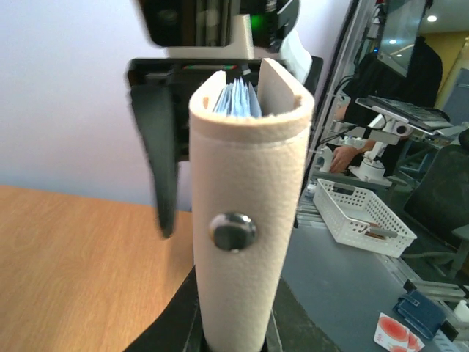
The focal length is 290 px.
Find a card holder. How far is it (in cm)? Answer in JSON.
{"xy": [246, 160], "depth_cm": 3.8}
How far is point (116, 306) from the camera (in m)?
0.464
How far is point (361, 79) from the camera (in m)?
0.711
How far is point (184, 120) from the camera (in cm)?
18.7
